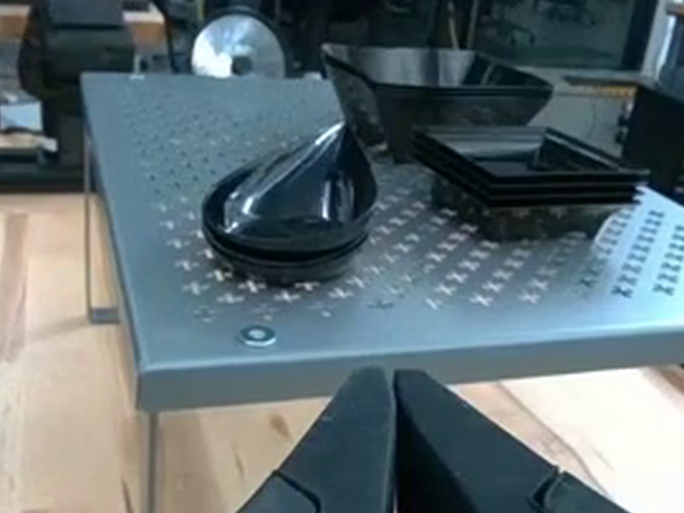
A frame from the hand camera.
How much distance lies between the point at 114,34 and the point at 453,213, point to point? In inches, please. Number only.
18.8
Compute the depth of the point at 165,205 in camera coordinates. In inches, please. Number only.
11.0
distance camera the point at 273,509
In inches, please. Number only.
2.7
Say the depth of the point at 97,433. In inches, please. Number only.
16.1
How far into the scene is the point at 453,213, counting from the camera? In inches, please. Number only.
11.8
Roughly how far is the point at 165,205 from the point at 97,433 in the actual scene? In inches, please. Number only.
7.0
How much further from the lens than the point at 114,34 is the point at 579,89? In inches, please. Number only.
164.8
